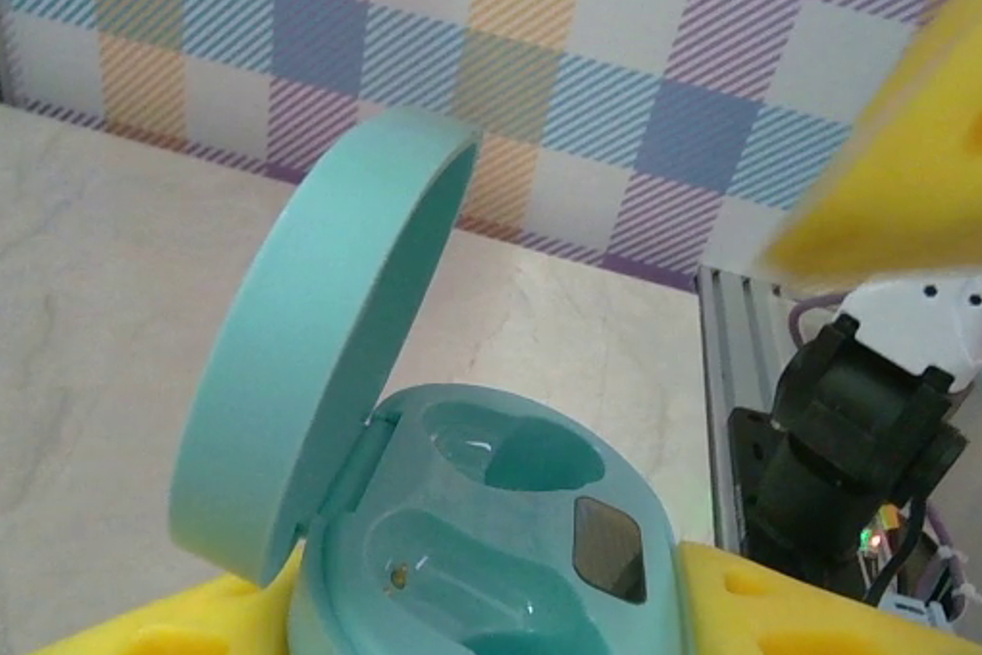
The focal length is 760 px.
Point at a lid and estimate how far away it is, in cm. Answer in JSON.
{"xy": [337, 278], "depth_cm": 6.0}
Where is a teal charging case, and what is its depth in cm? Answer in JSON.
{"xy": [488, 615], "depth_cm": 7.2}
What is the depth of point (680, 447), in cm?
50.9
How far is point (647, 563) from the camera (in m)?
0.079
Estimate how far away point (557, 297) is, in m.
0.630
